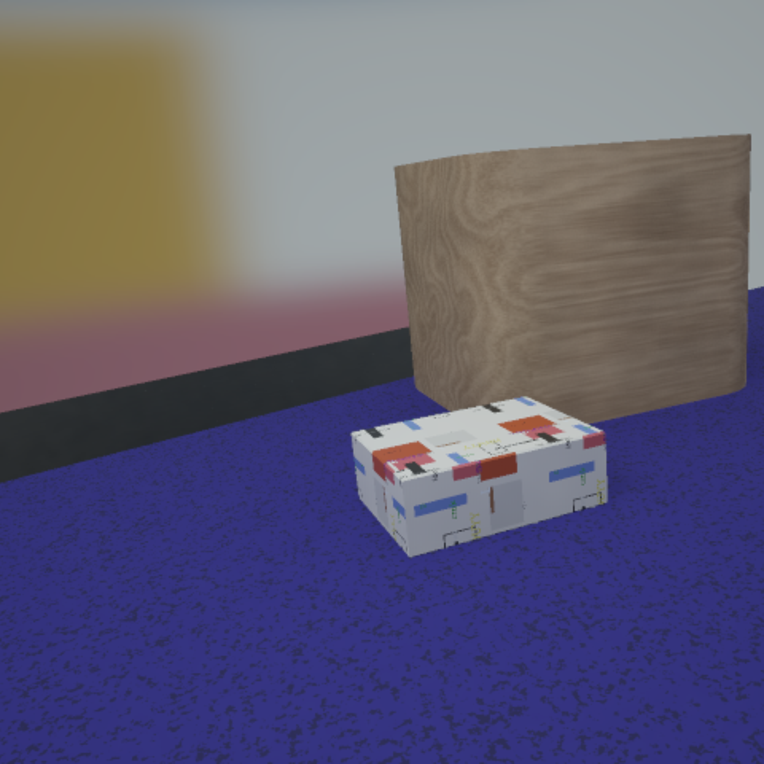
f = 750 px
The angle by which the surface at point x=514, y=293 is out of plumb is 0°.
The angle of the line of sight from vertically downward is 76°.
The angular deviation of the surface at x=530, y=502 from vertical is 0°.
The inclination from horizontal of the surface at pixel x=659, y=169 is 90°.
